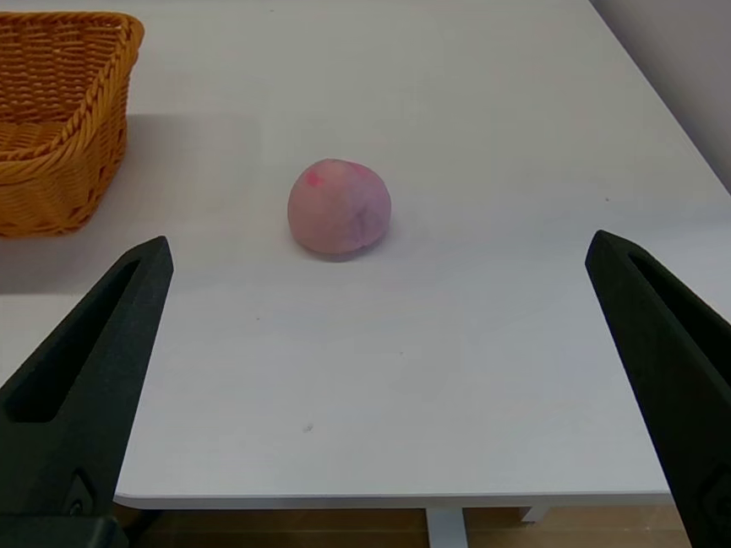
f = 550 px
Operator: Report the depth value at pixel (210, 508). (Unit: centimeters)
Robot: 23.5 centimeters.
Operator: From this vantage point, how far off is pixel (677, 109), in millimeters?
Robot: 474 millimeters.
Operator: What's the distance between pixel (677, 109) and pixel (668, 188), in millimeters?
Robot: 133 millimeters.
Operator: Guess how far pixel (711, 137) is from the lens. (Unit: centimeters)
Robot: 42.7 centimeters.
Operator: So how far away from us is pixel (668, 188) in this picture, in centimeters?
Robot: 38.3 centimeters.
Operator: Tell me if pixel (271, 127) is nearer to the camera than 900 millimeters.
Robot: Yes.
